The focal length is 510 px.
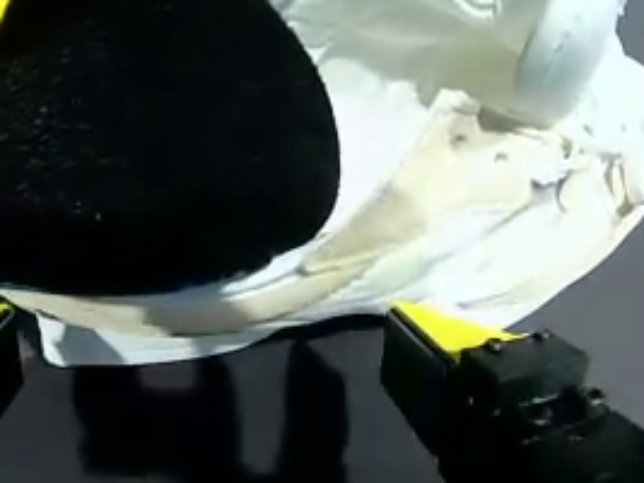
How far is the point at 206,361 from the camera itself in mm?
183

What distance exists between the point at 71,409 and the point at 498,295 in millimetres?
155

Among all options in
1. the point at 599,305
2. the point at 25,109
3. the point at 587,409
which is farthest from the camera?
the point at 599,305

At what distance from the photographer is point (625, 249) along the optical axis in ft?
0.768

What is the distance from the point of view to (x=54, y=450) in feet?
0.531

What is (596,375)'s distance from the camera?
0.214 m

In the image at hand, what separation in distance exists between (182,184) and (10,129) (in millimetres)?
28

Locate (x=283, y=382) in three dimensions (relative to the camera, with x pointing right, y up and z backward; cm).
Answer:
(-1.2, -5.3, -18.7)

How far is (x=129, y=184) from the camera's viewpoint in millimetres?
68

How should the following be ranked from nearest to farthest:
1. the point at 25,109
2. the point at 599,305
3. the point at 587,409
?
the point at 25,109
the point at 587,409
the point at 599,305

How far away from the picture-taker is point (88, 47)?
0.063m

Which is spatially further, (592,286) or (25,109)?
(592,286)

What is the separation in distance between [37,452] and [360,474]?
120 mm

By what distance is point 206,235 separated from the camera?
0.257 ft

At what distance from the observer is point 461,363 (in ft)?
0.305

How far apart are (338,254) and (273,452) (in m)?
0.107

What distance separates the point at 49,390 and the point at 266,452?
83mm

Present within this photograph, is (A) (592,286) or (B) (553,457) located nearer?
(B) (553,457)

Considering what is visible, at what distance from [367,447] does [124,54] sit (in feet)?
0.553

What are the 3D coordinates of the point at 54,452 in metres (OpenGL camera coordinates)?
(-0.092, -0.085, -0.162)

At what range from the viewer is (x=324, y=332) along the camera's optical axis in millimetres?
195

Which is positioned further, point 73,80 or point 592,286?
point 592,286

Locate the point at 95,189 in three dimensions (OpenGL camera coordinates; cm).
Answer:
(-3.0, 0.6, -6.3)
